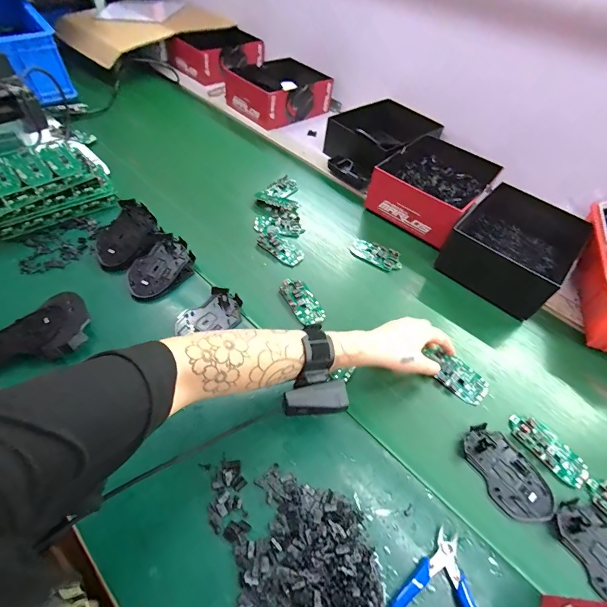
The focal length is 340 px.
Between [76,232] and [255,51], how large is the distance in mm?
852

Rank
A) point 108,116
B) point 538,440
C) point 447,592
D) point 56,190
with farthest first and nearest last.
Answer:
point 108,116 → point 56,190 → point 538,440 → point 447,592

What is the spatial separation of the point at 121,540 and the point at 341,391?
275mm

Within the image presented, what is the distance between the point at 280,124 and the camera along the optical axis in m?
0.915

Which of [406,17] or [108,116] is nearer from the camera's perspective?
[108,116]

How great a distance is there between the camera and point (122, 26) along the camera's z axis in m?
0.996

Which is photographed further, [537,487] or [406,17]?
[406,17]

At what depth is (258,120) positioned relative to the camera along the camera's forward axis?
35.66 inches

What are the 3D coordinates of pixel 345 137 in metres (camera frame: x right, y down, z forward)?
(0.098, -0.389, 0.798)

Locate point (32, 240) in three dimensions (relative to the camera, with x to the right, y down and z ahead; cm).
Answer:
(-46.7, -10.8, 58.6)

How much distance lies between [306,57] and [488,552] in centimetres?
145.8

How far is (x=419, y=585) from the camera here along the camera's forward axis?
1.114 feet

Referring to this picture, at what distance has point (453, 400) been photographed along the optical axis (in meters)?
0.481

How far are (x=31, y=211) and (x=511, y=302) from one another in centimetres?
83.4

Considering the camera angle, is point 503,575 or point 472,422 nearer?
point 503,575

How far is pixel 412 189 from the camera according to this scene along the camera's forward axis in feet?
2.109

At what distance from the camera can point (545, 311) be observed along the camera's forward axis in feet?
1.989

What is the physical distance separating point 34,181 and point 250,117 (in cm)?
57.0

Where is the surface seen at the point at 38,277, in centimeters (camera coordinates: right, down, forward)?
(-43.2, -4.2, 55.5)

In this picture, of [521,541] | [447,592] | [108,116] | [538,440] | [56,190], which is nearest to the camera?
[447,592]

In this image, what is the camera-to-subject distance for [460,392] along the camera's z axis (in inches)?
19.10

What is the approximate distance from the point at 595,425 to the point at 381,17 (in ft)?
4.109

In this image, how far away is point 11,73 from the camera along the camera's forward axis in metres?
0.711
